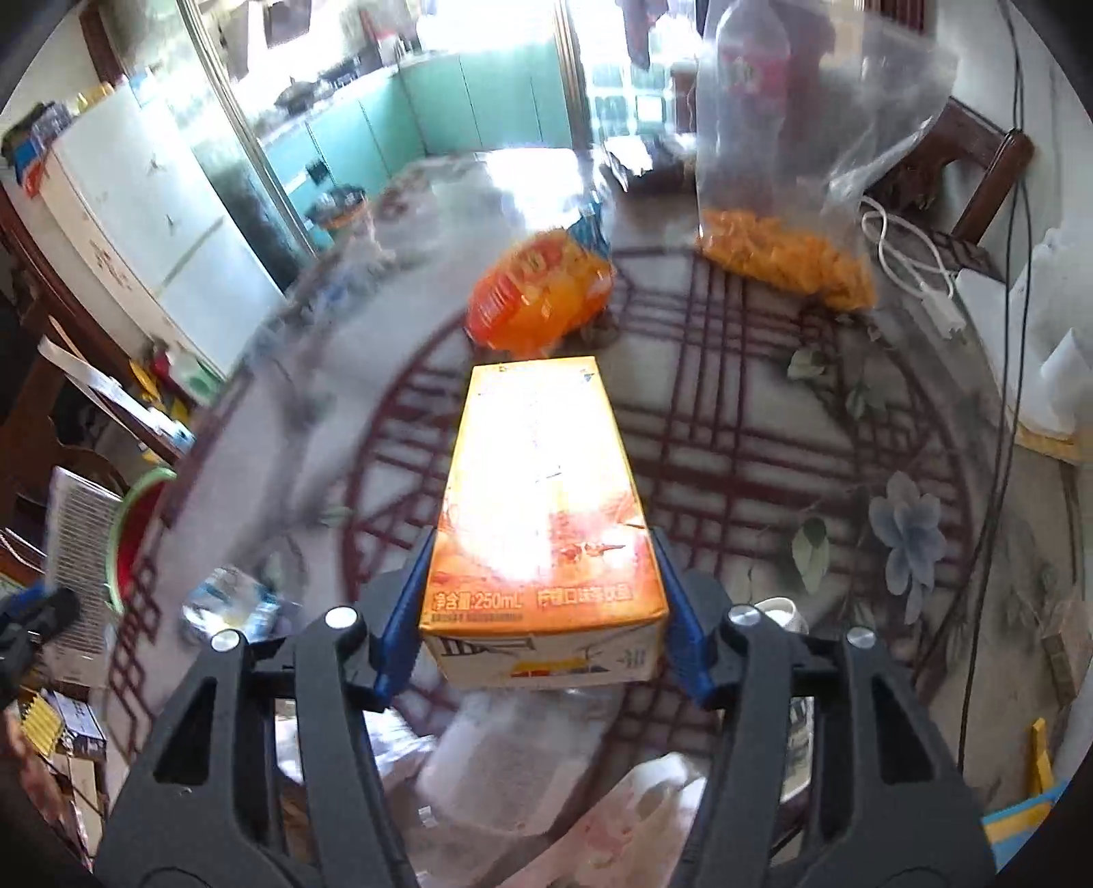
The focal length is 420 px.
the orange juice carton width (inches): 2.2
which nearer the bottle at 749,158 vs the orange juice carton: orange juice carton
